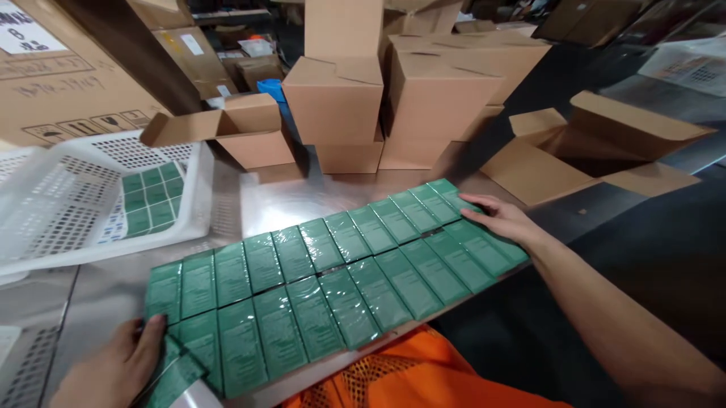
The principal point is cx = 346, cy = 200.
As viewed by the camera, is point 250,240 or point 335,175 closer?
point 250,240

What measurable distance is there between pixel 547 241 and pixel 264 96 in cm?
70.5

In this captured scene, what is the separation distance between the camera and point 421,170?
48.1 cm

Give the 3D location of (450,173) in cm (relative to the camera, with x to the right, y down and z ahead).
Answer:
(34.6, -11.9, 59.3)

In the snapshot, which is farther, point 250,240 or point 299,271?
point 250,240

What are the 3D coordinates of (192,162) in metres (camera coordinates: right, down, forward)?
(-0.304, -0.099, 0.355)

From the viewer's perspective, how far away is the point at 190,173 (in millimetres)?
337

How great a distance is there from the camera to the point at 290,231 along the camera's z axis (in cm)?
34.0

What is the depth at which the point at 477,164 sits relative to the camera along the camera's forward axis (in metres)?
0.577

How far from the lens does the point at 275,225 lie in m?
0.547

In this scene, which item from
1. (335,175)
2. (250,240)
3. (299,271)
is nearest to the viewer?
(299,271)

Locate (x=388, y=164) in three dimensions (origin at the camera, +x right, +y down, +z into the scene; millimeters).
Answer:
(112, -123, 462)

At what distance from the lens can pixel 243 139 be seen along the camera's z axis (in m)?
0.489

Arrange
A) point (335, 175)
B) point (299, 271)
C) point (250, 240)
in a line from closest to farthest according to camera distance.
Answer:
point (299, 271) → point (250, 240) → point (335, 175)

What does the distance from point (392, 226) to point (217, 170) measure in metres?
0.512

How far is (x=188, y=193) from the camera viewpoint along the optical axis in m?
0.308

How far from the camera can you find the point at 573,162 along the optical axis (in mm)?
399

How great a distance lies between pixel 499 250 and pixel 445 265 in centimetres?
10.6

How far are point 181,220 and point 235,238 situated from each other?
0.125m

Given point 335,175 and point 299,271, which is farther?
point 335,175

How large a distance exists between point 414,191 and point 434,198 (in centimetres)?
4.6

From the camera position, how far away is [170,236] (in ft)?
0.879

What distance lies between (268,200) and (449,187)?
1.577 feet
